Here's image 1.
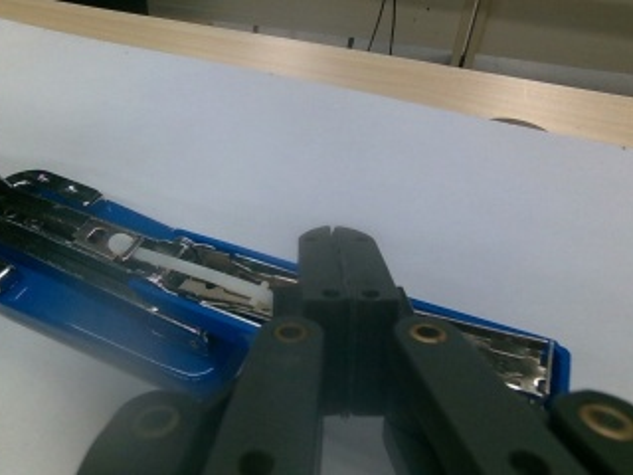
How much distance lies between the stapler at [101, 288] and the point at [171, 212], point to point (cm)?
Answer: About 6 centimeters.
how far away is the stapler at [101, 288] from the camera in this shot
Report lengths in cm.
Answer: About 13 centimeters from the camera.
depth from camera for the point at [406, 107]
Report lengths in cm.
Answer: 25 centimeters.
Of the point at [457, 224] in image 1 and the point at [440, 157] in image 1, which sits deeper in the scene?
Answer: I think the point at [440, 157] in image 1.
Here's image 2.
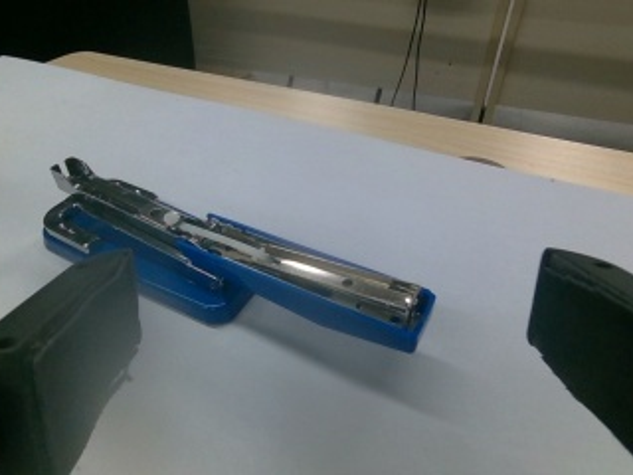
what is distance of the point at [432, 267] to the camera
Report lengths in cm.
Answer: It's about 22 centimeters away.
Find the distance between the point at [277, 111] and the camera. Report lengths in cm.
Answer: Its depth is about 41 centimeters.
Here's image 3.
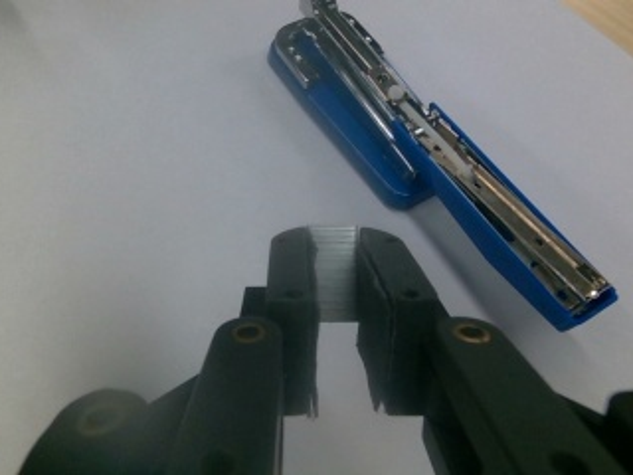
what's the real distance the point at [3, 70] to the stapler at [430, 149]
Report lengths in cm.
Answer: Just about 25 centimeters.
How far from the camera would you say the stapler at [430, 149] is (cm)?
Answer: Its depth is about 19 centimeters.
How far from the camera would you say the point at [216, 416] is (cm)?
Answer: The depth is 5 centimeters.
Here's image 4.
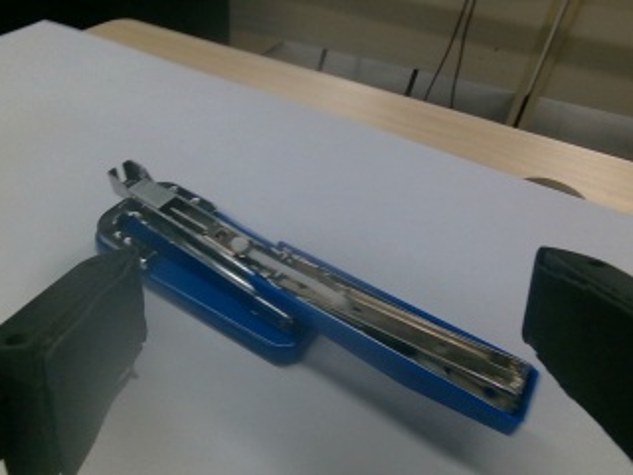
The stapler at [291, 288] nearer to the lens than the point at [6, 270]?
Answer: Yes.
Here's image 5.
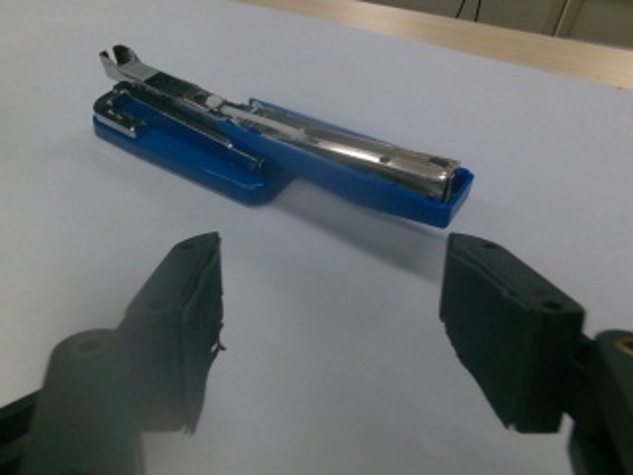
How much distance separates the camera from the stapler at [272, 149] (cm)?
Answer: About 19 centimeters.
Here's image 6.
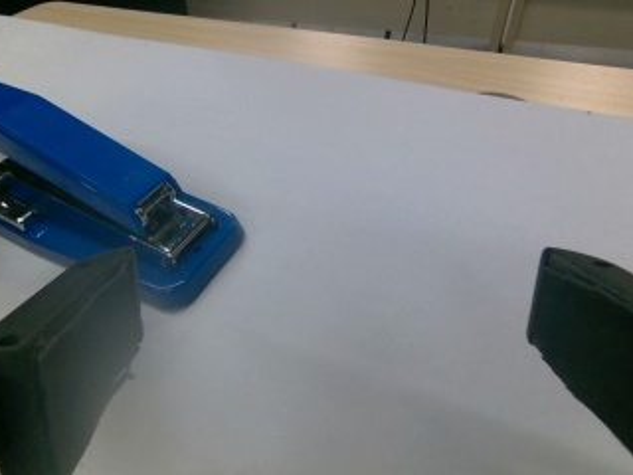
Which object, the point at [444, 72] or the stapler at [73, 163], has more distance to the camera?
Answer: The point at [444, 72].
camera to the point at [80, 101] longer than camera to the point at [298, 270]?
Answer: Yes.
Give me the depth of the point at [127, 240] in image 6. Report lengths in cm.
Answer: Looks like 16 centimeters.
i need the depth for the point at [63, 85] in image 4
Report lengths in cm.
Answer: About 36 centimeters from the camera.
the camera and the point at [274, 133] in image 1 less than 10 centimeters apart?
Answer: No.
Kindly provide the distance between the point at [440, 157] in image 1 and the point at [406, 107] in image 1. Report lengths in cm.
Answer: Best guess: 5 centimeters.
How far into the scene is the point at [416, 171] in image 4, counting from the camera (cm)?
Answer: Looks like 29 centimeters.
